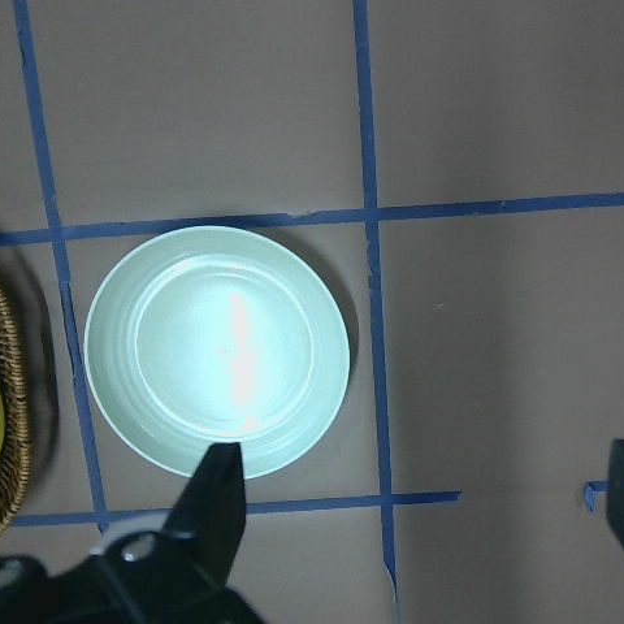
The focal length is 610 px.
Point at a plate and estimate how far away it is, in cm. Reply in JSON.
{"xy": [216, 337], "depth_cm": 47.0}
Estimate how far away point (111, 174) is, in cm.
44.8
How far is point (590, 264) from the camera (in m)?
0.471
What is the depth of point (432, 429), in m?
0.496
